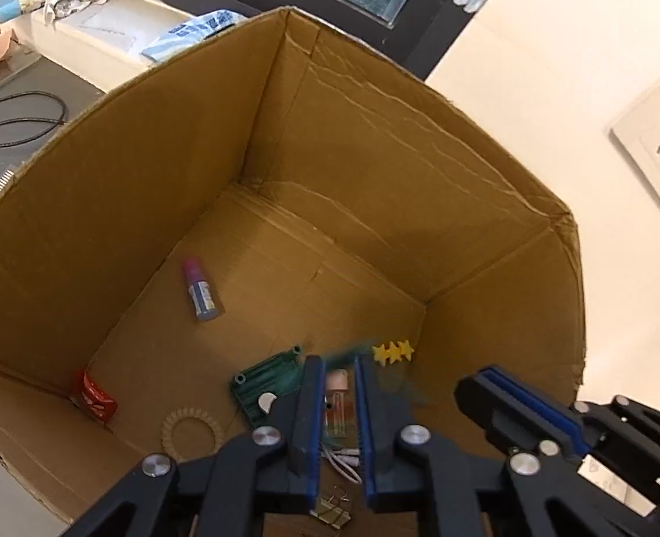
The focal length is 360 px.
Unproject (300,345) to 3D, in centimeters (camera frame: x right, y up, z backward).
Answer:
(-2.7, -7.0, -32.3)

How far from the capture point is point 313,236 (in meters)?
0.366

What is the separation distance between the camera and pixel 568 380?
159mm

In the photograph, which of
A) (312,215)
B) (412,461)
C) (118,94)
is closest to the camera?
(412,461)

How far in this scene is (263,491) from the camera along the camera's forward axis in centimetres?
6.4

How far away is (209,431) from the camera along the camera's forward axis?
0.868 feet

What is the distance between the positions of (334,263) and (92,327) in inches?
9.29

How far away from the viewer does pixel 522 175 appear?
229 mm

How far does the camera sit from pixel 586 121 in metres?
0.198

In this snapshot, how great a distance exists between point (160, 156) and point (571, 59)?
0.936ft

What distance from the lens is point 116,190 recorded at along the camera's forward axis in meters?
0.175

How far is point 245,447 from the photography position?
7.1 centimetres

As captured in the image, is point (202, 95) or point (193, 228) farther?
point (193, 228)

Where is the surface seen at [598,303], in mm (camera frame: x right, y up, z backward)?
(278, -35, -293)

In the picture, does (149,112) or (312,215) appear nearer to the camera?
(149,112)

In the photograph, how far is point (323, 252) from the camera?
36.4 cm

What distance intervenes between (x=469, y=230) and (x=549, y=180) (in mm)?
82

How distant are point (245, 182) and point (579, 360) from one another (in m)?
0.335

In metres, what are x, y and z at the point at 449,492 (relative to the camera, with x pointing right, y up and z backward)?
(0.023, -0.042, -0.055)

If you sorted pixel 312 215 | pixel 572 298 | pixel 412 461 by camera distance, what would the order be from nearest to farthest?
pixel 412 461 < pixel 572 298 < pixel 312 215

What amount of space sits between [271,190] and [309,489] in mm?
322

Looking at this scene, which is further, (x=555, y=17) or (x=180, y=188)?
(x=180, y=188)

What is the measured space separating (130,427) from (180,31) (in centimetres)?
41.9
